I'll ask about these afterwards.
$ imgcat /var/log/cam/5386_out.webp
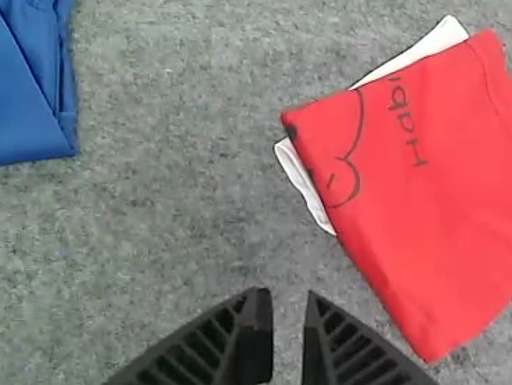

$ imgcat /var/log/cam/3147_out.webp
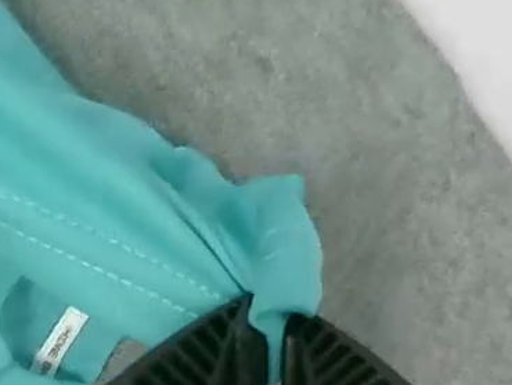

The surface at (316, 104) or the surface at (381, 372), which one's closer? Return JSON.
{"value": "surface at (381, 372)"}
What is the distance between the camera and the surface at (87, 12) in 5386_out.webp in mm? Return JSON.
{"value_mm": 333}
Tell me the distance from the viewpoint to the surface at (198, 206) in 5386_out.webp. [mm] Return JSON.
{"value_mm": 316}
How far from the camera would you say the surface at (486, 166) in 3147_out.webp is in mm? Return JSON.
{"value_mm": 365}
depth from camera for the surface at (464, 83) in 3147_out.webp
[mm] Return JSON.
{"value_mm": 357}
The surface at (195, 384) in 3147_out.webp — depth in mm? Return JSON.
{"value_mm": 105}
